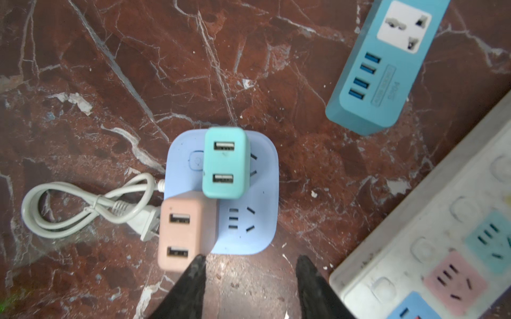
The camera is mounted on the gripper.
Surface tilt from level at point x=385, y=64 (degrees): 2 deg
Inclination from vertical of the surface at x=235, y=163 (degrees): 90 deg
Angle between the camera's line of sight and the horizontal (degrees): 86 deg
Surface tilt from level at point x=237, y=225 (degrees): 0 deg
